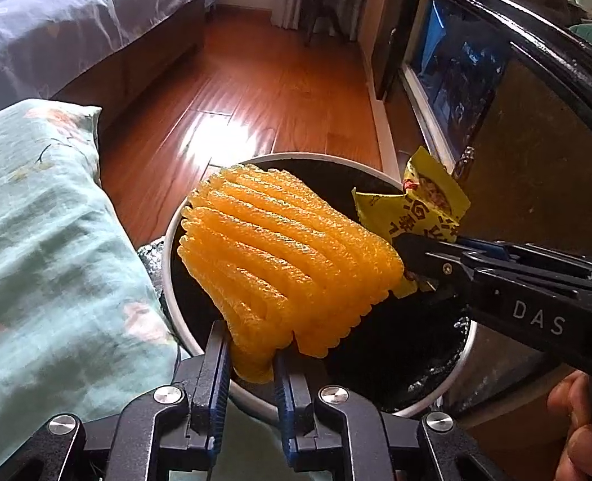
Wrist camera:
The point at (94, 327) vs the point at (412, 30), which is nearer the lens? The point at (94, 327) is in front.
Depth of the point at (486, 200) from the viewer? Roughly 41.3 centimetres from the viewpoint.
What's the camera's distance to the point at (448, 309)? 21.2 centimetres or so.
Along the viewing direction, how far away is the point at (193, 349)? Around 14.6 centimetres.
